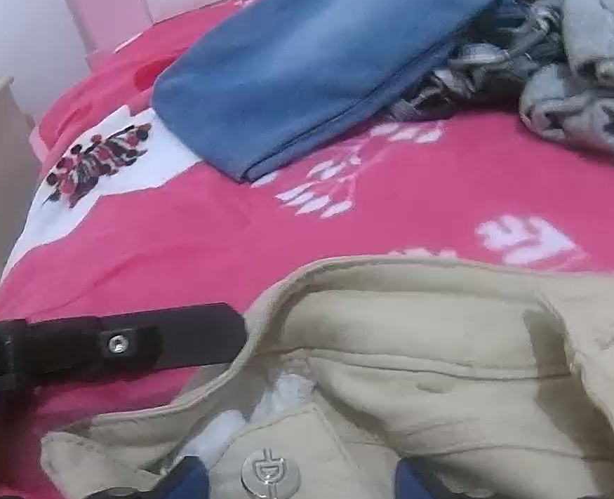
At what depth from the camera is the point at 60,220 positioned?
0.348 meters

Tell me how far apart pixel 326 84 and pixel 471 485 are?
0.277 m

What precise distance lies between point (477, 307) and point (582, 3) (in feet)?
0.912

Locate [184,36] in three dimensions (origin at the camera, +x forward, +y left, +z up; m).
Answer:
(0.621, 0.151, 0.277)

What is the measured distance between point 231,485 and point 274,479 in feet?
0.038

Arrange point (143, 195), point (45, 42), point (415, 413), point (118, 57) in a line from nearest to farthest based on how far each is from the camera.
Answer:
point (415, 413) → point (143, 195) → point (118, 57) → point (45, 42)

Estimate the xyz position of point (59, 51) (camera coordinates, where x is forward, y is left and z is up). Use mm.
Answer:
(832, 437, 377)

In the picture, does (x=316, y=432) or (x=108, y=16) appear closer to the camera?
(x=316, y=432)

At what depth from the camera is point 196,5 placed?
0.750m

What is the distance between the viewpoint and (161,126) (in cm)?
42.7

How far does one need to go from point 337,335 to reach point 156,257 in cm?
15.6

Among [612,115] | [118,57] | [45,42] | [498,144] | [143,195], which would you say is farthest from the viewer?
[45,42]

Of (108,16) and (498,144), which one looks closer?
(498,144)

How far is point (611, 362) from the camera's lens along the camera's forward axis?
12.8cm

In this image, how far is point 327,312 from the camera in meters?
0.151

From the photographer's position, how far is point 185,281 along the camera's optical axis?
25.2 cm

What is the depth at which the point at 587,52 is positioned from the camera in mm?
251

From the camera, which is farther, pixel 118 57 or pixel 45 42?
pixel 45 42

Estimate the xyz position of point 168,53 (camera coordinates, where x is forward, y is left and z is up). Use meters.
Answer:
(0.546, 0.150, 0.223)

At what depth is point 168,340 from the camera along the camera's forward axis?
146 mm

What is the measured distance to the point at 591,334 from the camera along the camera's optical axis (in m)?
0.134

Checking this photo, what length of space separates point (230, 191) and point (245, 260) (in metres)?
0.079

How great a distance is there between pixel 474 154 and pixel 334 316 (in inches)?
7.12
